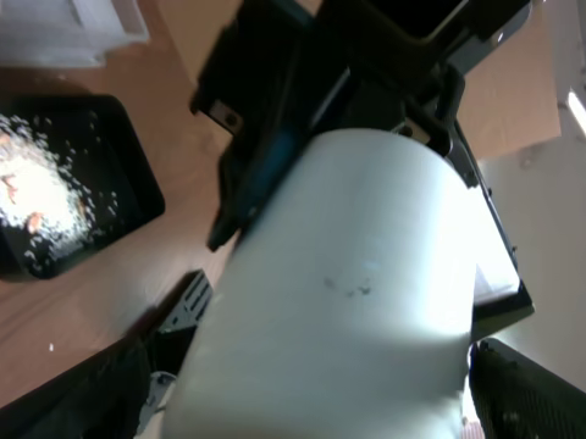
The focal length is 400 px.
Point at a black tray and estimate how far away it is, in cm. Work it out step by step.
Pixel: (47, 183)
Edges: (5, 96), (94, 253)
Apparent size = √((94 - 5)² + (253 - 96)²) = 180 px
Real size ≈ 20.2 cm
Depth = focal length · real size / apparent size = 400 · 20.2 / 180 = 44.9 cm
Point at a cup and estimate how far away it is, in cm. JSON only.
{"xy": [338, 268], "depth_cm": 8.3}
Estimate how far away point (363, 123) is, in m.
0.128
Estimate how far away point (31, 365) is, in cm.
38.4
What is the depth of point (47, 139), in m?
0.480
